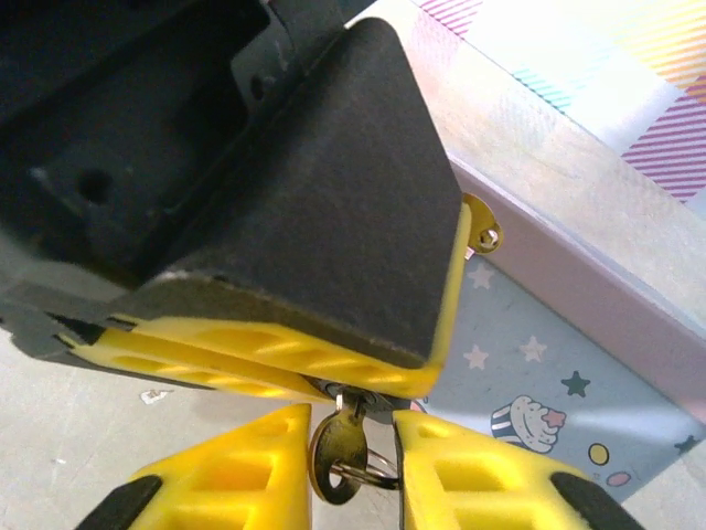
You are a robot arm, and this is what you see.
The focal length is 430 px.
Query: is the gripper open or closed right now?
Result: nearly closed, with a small gap
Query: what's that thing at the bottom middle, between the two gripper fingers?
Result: it's a key with a metal ring through it.
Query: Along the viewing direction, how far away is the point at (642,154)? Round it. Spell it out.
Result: fifty-one centimetres
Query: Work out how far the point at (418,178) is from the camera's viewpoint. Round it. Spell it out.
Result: seven centimetres
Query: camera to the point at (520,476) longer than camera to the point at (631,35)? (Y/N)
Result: N
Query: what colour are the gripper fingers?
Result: the gripper fingers are mostly yellow, with some black parts.
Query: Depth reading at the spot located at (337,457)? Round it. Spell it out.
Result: eight centimetres
